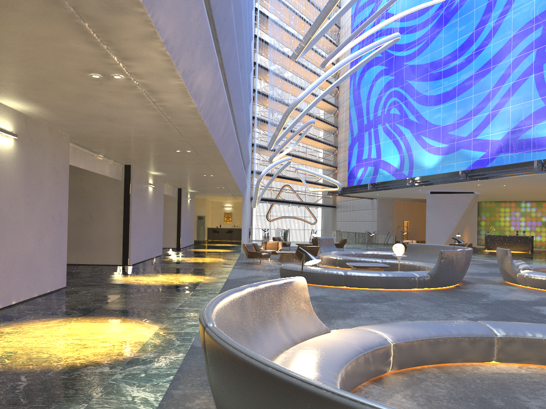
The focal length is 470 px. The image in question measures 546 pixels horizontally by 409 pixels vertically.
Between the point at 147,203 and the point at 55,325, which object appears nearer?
the point at 55,325

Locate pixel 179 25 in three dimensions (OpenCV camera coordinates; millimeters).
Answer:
(-1040, -2180, 5283)

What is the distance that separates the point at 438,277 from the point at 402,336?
7083mm

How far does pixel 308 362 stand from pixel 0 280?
20.9 ft

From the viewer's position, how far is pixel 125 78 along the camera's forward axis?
6.35 metres

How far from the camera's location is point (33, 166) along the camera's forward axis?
353 inches

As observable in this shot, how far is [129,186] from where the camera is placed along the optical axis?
631 inches

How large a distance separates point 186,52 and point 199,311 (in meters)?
4.32

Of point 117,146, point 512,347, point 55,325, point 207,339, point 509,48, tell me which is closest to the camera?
point 207,339

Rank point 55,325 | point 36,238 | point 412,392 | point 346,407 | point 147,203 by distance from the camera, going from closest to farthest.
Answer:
point 346,407 → point 412,392 → point 55,325 → point 36,238 → point 147,203

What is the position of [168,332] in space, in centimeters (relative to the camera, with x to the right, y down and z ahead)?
(-146, 156, 658)

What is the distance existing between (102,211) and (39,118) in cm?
736

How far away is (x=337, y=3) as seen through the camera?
53.6 ft

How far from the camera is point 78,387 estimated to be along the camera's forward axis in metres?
4.35

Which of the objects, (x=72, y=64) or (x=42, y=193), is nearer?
(x=72, y=64)

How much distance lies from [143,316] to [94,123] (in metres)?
4.13

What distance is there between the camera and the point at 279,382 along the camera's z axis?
1765 millimetres

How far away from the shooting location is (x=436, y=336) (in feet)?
16.9

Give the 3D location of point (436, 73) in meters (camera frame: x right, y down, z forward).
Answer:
(10.75, -9.70, 31.07)

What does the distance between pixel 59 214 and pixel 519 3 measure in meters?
25.5

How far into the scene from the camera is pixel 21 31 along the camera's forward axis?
483 centimetres

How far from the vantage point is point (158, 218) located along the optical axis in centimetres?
2039

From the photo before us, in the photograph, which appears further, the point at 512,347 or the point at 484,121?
the point at 484,121
